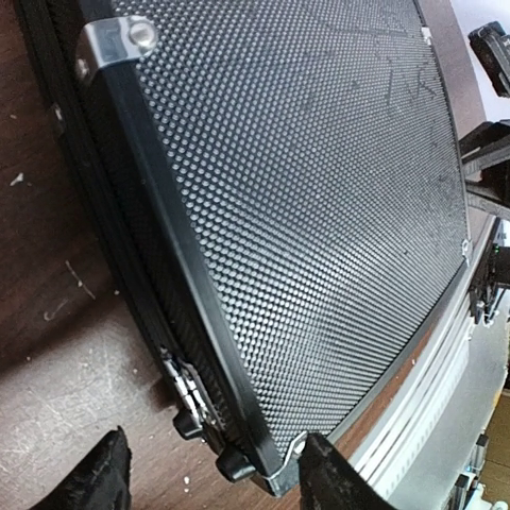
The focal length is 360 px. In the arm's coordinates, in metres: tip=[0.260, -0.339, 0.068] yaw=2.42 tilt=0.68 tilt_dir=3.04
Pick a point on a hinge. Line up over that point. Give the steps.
Hinge: pixel (186, 383)
Going straight down, the gripper lands at: (135, 384)
Offset right in the picture ≈ 0.003 m
Offset up in the picture ≈ 0.013 m
Picture right, in the arm's axes = (cos(yaw), sin(yaw)) = (cos(2.42), sin(2.42)) = (-0.751, 0.661)
Picture up, in the arm's axes = (-sin(yaw), cos(yaw)) = (-0.661, -0.751)
Move = offset right × picture right + offset up × picture up = 0.003 × (-0.751, 0.661) + 0.013 × (-0.661, -0.751) = (-0.011, -0.008) m
Target = tip + move = (0.260, -0.339) + (-0.011, -0.008) = (0.249, -0.347) m
Length of the move = √((-0.011)² + (-0.008)²) = 0.014 m
Lined up before moving (within 0.02 m)? 0.014 < 0.02, so yes
